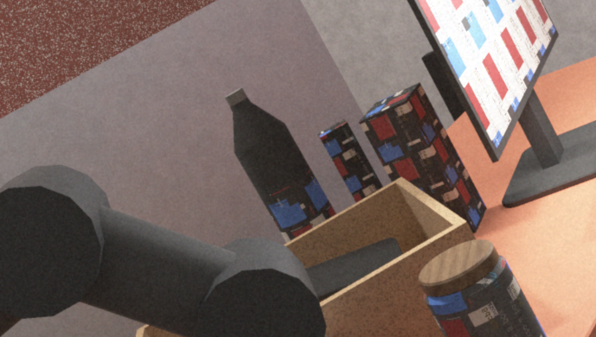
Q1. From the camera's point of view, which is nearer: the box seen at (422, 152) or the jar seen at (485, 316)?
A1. the jar

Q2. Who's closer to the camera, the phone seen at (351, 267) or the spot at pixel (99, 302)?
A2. the spot at pixel (99, 302)

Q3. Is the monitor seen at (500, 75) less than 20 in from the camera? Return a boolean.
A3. false

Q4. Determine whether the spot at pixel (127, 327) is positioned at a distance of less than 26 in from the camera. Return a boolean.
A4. false

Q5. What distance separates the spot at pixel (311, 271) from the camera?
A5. 47.1 in

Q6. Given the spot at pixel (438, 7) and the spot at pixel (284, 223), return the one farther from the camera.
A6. the spot at pixel (284, 223)

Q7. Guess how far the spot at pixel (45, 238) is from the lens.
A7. 27.4 in

